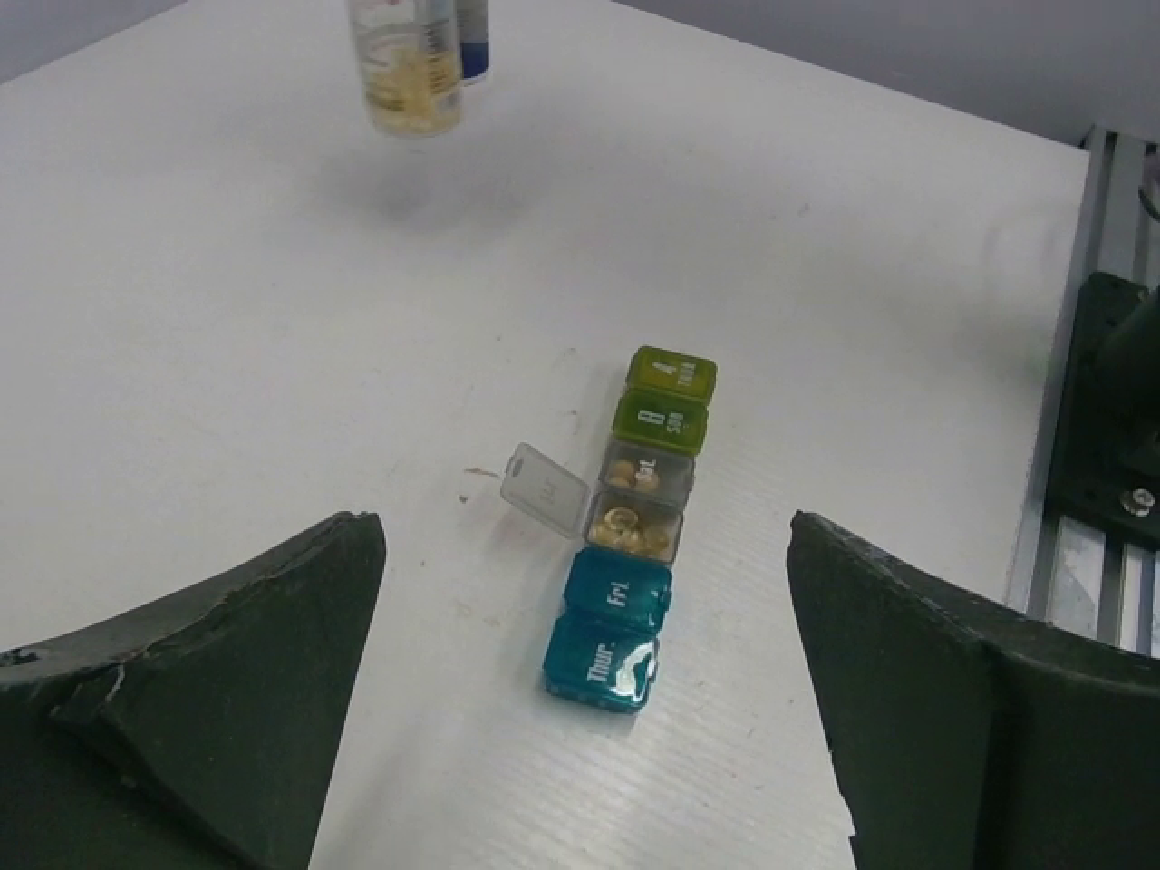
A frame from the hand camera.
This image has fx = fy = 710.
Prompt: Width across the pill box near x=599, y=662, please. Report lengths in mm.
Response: 40

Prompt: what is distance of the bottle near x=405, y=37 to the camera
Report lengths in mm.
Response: 345

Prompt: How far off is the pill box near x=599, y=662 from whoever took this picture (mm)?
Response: 259

